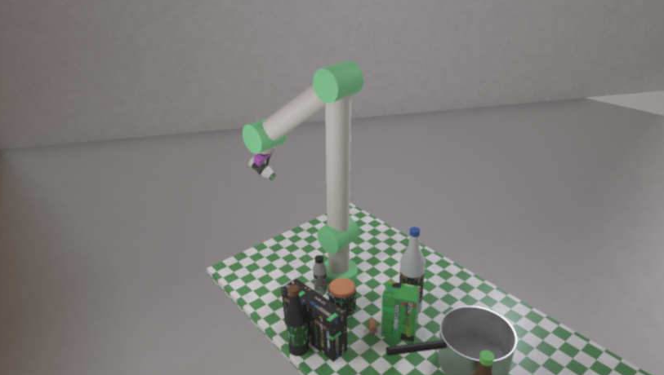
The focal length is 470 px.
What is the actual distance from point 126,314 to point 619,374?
2.159 metres

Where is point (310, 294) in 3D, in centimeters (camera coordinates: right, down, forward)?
(-6.2, 31.4, 138.0)

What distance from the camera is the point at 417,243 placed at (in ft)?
4.608

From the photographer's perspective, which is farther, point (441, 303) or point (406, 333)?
point (441, 303)

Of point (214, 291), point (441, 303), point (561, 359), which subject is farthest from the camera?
point (214, 291)

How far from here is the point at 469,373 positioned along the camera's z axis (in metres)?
1.234

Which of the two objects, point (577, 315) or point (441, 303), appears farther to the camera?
point (577, 315)

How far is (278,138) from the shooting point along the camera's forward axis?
150.1 centimetres

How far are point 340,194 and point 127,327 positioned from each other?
1.503 m

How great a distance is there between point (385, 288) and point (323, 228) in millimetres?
303

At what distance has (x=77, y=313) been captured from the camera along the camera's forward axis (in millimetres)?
2431

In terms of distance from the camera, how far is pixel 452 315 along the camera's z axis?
1.366 meters

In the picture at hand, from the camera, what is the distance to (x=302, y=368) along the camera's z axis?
133.6cm

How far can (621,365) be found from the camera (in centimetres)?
131.3

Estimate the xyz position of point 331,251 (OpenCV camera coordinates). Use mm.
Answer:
(-3, 214, 1576)

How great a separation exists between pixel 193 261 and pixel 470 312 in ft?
6.118

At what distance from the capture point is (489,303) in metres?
1.541
